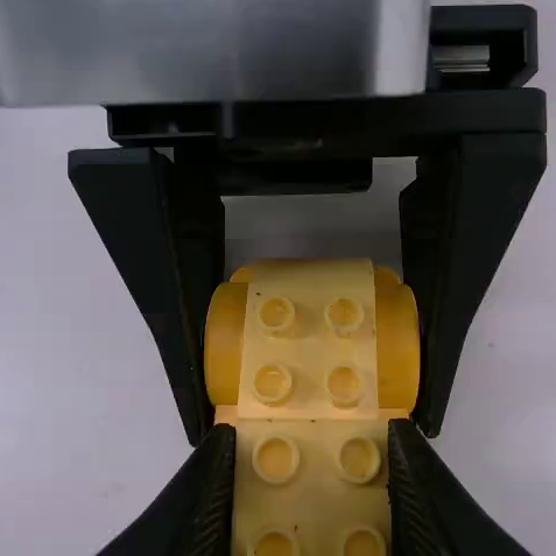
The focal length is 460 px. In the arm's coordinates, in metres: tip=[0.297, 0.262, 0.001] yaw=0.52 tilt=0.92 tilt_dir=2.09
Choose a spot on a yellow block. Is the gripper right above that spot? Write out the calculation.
Yellow block: at (318, 495)
Where the gripper would land: (318, 449)
Error right in the image ≈ 0.000 m
Error up in the image ≈ -0.008 m
Image right, in the arm's axes = (cos(yaw), sin(yaw)) = (cos(0.52), sin(0.52)) = (0.868, 0.497)
Image up, in the arm's axes = (-sin(yaw), cos(yaw)) = (-0.497, 0.868)
Move = error right · image right + error up · image up = 0.000 · (0.868, 0.497) + (-0.008) · (-0.497, 0.868) = (0.004, -0.007) m
New position = tip + move = (0.297, 0.262) + (0.004, -0.007) = (0.301, 0.255) m
Distance to move = √(0.004² + (-0.007)²) = 0.008 m
Lined up (within 0.02 m)? 0.008 < 0.02, so yes
